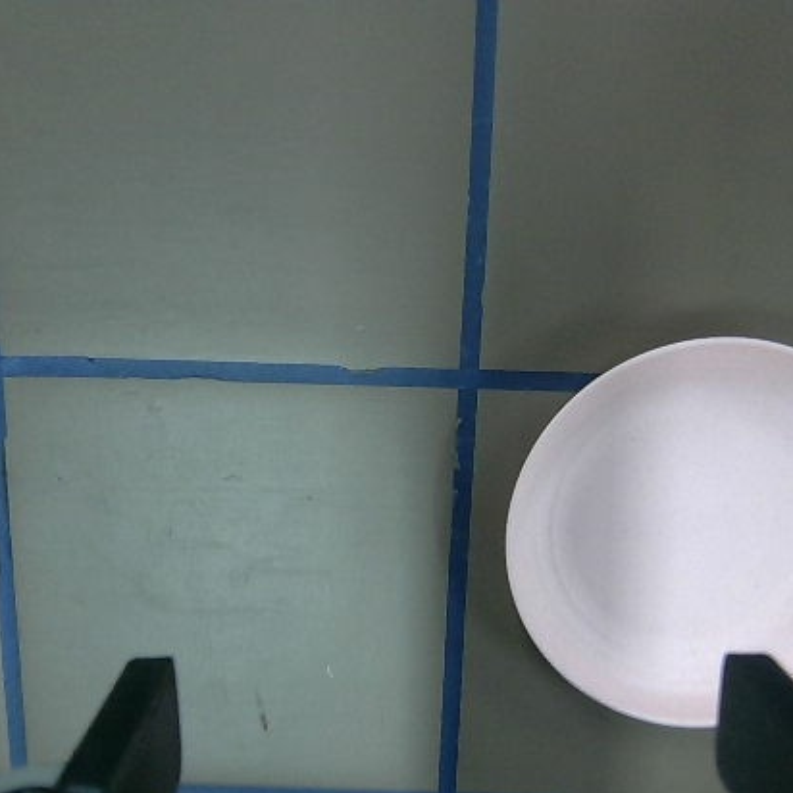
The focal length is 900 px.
Question: lateral offset of the plate at pixel (x=713, y=555) from the gripper fingers?
Answer: Right by 15.0 cm

Question: From the fingertips, how far forward (along the gripper axis) is the plate at pixel (x=713, y=555)?
Answer: 29.4 cm

